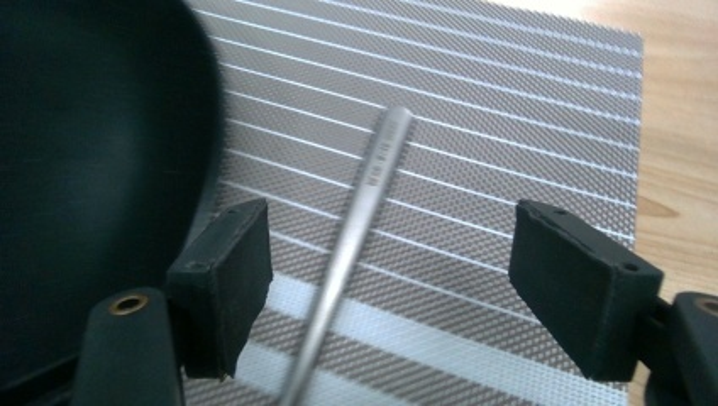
How far is pixel column 38, row 288 from where the picture was taken? [inches] Use a full sentence. Answer: Pixel column 38, row 288 is at a depth of 4.4in.
Depth reading at the slim metal handle at column 364, row 220? [inches] Use a full sentence. Answer: The distance between the camera and the slim metal handle at column 364, row 220 comes out to 5.1in.
Next, the distance between the black plate at column 92, row 170 and the slim metal handle at column 364, row 220. [inches] Use a full sentence. Answer: Measured in 3D, the distance from the black plate at column 92, row 170 to the slim metal handle at column 364, row 220 is 3.8in.
closer to camera: the black plate at column 92, row 170 or pixel column 591, row 251? Use a full sentence. Answer: Of the two, the black plate at column 92, row 170 and pixel column 591, row 251, the one nearest the camera is pixel column 591, row 251.
